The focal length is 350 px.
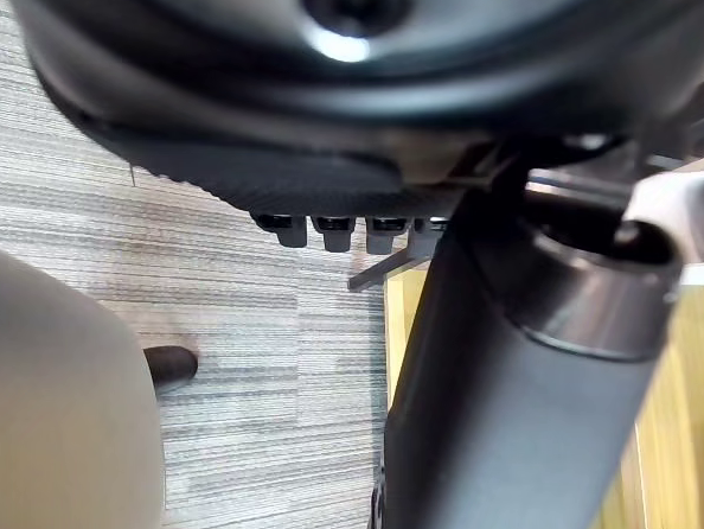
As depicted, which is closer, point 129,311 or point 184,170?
point 184,170

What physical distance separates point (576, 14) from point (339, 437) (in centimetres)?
64.2

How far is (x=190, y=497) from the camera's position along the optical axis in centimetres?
48.7

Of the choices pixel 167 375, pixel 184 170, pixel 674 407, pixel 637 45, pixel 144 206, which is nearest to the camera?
pixel 637 45

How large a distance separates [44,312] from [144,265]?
38.6 cm

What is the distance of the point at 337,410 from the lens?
59.7cm

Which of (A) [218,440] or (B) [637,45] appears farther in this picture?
(A) [218,440]

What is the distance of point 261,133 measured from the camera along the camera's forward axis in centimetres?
4.7

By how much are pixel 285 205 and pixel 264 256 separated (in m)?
0.547

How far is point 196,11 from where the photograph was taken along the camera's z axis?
0.122 feet

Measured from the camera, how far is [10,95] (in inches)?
19.91

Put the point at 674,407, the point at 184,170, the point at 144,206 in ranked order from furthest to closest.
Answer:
the point at 144,206
the point at 674,407
the point at 184,170

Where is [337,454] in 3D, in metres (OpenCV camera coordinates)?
(-0.025, 0.324, 0.580)

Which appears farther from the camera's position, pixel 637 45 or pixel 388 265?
pixel 388 265

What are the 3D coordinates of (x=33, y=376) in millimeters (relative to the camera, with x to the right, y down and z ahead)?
(-135, 48, 151)

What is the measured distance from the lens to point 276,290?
1.967 feet

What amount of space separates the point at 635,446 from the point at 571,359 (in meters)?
0.288

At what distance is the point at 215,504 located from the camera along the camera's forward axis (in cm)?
49.6

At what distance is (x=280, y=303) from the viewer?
0.597 m

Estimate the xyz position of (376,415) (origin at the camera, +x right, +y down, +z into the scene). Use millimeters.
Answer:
(44, 276, 623)

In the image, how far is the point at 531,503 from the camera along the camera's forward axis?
0.130 feet

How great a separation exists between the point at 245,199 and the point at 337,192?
21mm

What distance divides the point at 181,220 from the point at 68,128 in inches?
7.49
